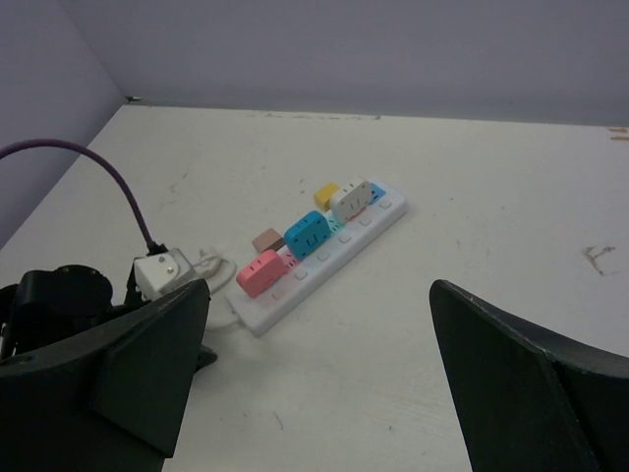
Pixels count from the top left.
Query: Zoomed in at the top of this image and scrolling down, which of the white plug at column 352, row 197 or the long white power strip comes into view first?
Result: the white plug
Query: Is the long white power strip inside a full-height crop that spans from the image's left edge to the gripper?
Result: yes
